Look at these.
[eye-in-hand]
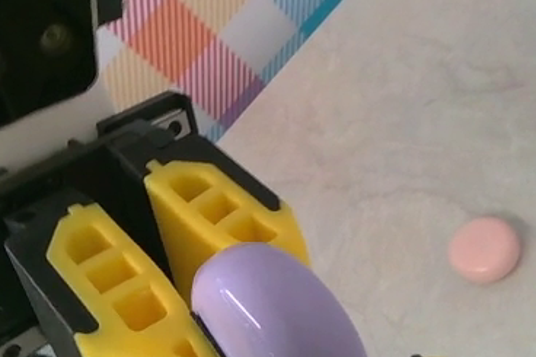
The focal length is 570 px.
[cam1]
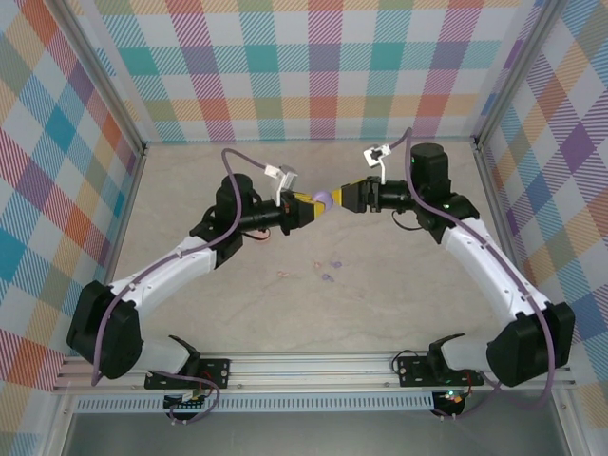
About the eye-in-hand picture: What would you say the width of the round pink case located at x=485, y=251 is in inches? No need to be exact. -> 2
